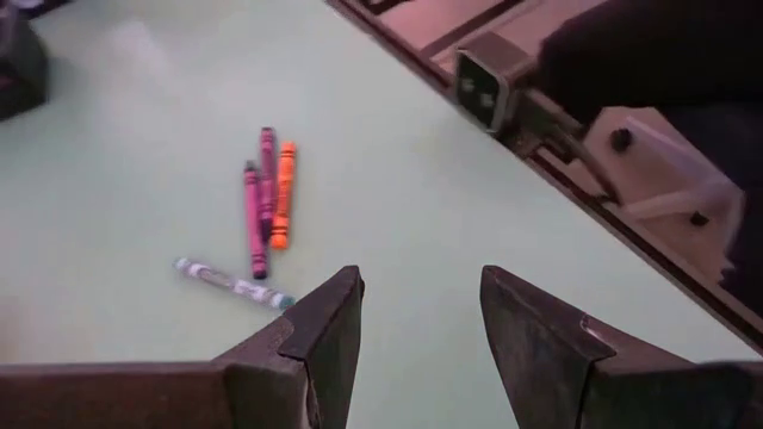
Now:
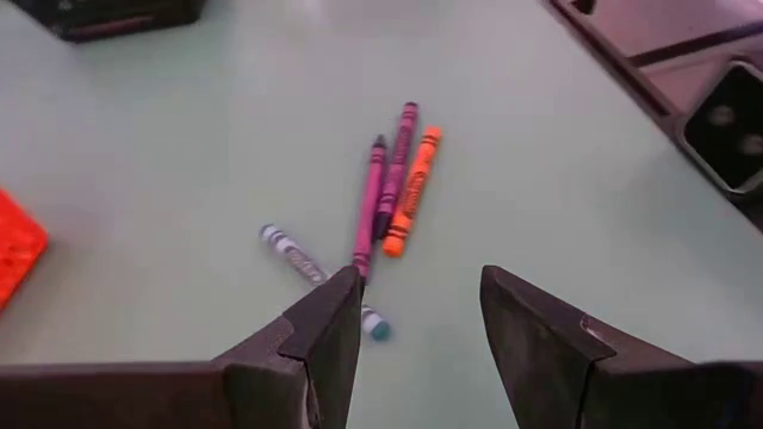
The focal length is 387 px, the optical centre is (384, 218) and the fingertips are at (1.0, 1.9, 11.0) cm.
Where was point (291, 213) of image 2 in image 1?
[194, 242]
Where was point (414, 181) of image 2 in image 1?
[281, 189]
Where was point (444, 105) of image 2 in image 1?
[293, 122]
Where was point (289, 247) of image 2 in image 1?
[200, 269]
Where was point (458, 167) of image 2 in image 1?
[314, 169]
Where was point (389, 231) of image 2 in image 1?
[272, 231]
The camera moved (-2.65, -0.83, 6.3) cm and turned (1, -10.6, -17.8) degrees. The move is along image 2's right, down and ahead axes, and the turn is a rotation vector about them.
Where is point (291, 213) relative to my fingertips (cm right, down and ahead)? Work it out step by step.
Same point in image 1: (194, 242)
Lens distortion: small, but the parallax is too slight for a reliable depth
Depth by eye ≈ 20.4 cm
Right of the camera = (x - centre x) * depth / focal length = (291 - 384) * 20.4 / 387 = -4.9 cm
Down from the camera = (y - centre y) * depth / focal length = (213 - 218) * 20.4 / 387 = -0.3 cm
Offset = (right, down, depth) - fingertips = (-4.9, -0.3, 20.4) - (1.0, 1.9, 11.0) = (-5.9, -2.2, 9.4) cm
If I closed now, would that point be between the fingertips? no
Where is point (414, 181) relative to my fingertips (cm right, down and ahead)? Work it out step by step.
Same point in image 1: (281, 189)
Lens distortion: small
With the camera's turn undone = (281, 189) rotated by (-1, 10.6, 17.8) degrees = (366, 178)
Parallax in x = 366 - 414 = -48 px
Pixels from centre = 366 - 384 = -18 px
Depth = (focal length * move right - pixels from centre * move ahead) / parallax = (387 * (-2.65) - (-18) * 6.3) / (-48) = (-1025.55 - (-113.4)) / (-48) = -912.15 / (-48) = 19.0 cm
Right of the camera = (x - centre x) * depth / focal length = (414 - 384) * 19.0 / 387 = 1.5 cm
Down from the camera = (y - centre y) * depth / focal length = (181 - 218) * 19.0 / 387 = -1.8 cm
Offset = (right, down, depth) - fingertips = (1.5, -1.8, 19.0) - (1.0, 1.9, 11.0) = (0.5, -3.7, 8.0) cm
If I closed now, would that point be between the fingertips? no
